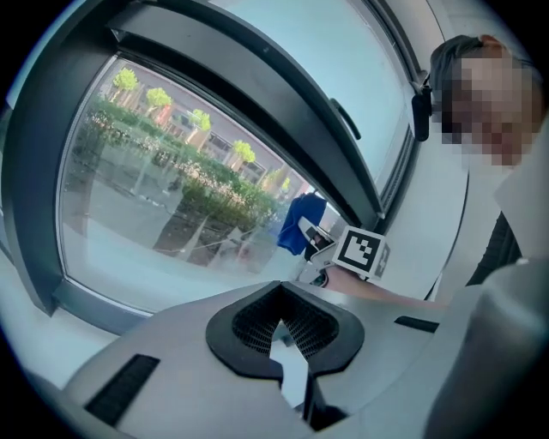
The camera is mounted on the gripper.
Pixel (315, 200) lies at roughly 288 millimetres from the camera.
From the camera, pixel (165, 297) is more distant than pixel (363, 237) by 155 millimetres.
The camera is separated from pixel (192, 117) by 187 millimetres.
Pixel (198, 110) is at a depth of 184 millimetres.
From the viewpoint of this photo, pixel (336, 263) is 182 millimetres away.
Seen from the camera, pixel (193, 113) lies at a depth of 184 millimetres.
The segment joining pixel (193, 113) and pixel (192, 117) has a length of 7 millimetres.
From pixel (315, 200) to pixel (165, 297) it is 574 millimetres.
